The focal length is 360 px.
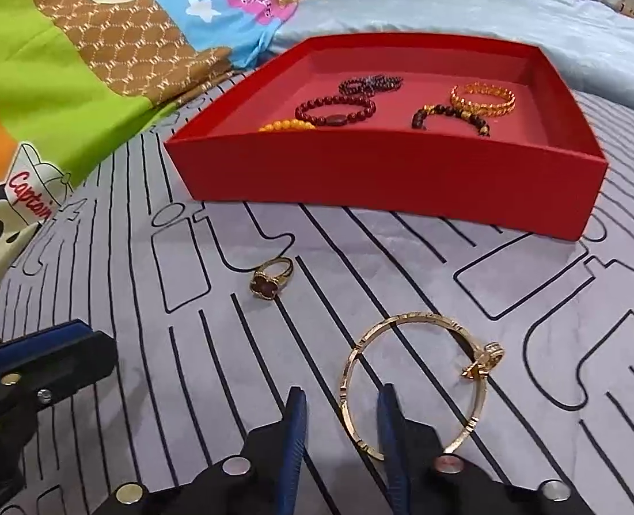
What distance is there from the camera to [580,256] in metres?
0.142

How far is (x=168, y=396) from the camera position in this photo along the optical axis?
0.142m

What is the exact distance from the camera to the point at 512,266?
0.485 feet

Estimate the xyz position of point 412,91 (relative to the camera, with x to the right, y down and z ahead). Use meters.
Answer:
(0.083, -0.156, 0.297)

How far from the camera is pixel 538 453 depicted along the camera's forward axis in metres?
0.093

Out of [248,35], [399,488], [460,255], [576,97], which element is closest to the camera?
[399,488]

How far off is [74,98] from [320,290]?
0.429 meters

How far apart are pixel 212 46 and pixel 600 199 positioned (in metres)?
0.521

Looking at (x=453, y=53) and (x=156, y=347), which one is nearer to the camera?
(x=156, y=347)

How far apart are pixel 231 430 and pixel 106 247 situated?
0.594 ft

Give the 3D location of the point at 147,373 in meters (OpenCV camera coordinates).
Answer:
(-0.083, 0.053, 0.152)

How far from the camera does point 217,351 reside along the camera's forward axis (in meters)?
0.152

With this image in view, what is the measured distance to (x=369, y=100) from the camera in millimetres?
284

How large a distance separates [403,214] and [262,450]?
0.139 m

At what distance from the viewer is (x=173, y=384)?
0.145 metres

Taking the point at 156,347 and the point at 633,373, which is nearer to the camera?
the point at 633,373

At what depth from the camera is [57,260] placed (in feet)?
0.799
